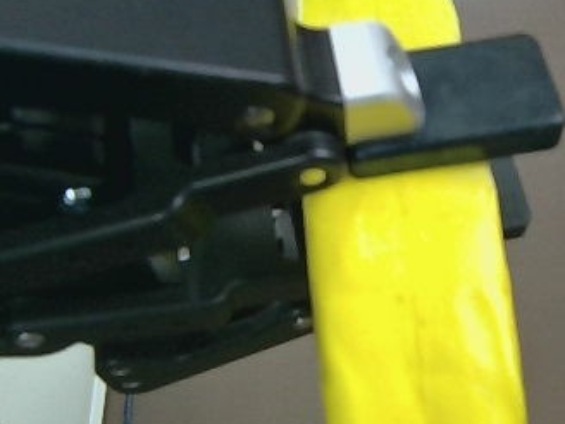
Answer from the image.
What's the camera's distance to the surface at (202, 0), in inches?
5.0 in
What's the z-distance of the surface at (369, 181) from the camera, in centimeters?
13.2 cm
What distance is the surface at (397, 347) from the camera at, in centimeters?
12.3 cm
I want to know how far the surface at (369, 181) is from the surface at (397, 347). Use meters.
0.028 m
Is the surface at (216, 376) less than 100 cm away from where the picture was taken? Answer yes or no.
Yes
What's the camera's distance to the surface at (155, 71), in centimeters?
11.9 cm
